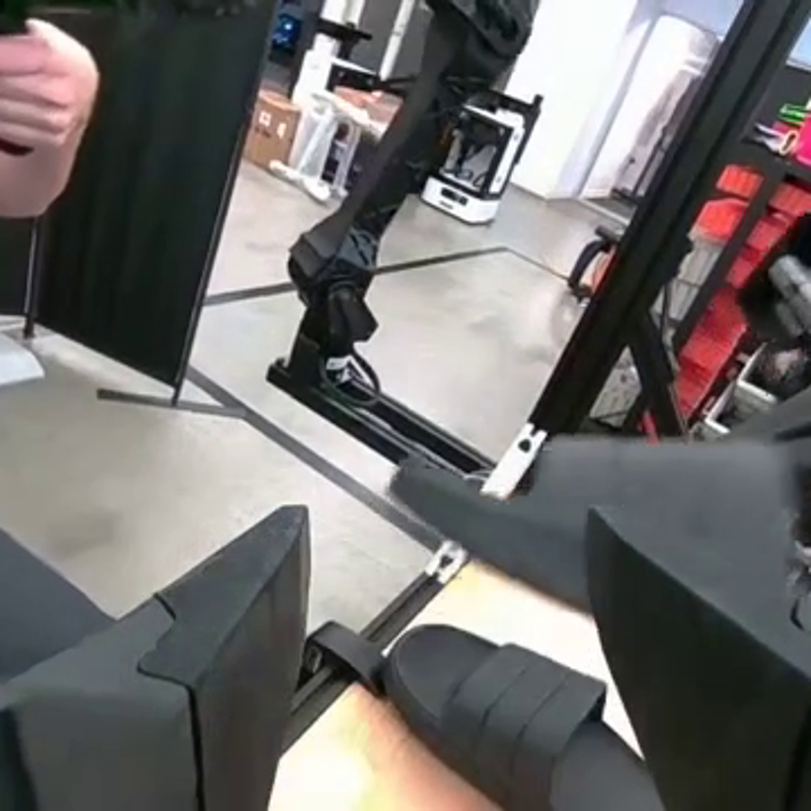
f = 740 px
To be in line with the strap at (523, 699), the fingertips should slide 7.4 centimeters to the right.
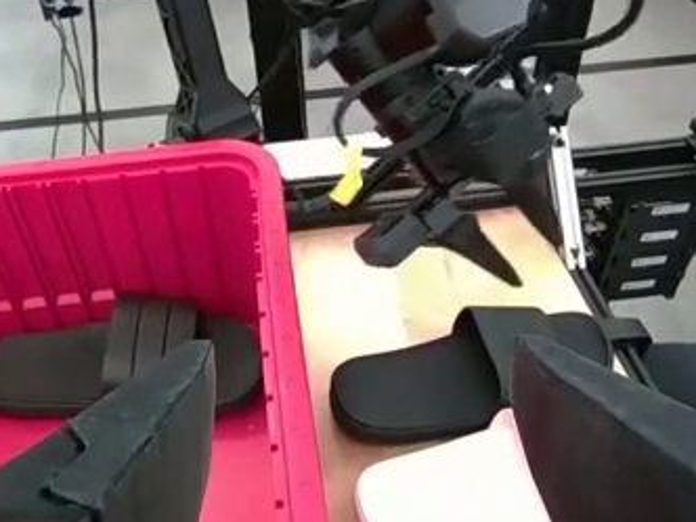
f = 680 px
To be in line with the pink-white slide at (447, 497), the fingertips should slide 9.7 centimeters to the right.
